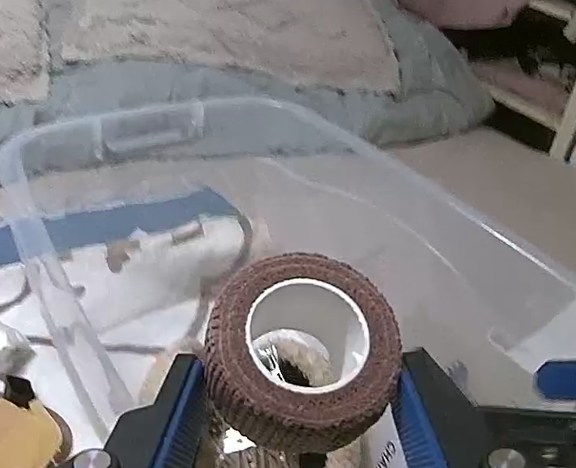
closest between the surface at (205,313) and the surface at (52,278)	the surface at (52,278)
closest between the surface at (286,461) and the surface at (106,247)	the surface at (286,461)
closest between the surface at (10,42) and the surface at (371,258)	the surface at (371,258)
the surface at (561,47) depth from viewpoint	108 cm
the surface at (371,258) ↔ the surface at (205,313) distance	19 cm
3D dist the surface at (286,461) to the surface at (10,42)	70 cm
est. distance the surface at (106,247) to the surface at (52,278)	33 cm
